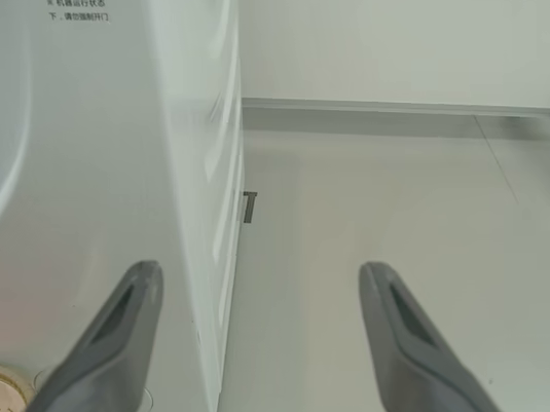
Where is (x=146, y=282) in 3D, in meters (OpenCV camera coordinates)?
(-0.024, 0.014, 0.092)

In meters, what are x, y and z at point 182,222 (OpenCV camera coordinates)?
(-0.056, 0.010, 0.303)

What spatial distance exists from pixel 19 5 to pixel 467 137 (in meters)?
0.876

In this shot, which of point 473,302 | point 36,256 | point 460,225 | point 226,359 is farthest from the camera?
point 460,225

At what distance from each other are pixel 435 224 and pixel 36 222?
598 mm

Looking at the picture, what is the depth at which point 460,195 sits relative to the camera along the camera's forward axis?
81.9cm

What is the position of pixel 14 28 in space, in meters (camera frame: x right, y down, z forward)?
(-0.123, -0.084, 0.233)

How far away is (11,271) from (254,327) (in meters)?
0.324

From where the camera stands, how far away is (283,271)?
671 mm

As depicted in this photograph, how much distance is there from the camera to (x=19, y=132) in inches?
10.52

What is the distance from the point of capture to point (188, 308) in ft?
1.154

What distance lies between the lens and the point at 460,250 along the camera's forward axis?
0.720 m

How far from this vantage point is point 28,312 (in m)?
0.353

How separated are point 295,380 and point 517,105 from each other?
0.637 meters

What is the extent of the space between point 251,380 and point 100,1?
1.396 ft

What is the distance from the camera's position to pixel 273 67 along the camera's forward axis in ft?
2.843

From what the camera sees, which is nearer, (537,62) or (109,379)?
(109,379)

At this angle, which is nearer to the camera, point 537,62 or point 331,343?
point 331,343

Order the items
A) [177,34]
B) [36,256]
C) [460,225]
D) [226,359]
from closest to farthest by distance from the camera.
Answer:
[177,34]
[36,256]
[226,359]
[460,225]

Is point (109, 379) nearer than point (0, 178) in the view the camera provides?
Yes

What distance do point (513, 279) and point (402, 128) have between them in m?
0.390

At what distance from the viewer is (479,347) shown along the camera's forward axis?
587 millimetres

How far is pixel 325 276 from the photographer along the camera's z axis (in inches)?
26.31
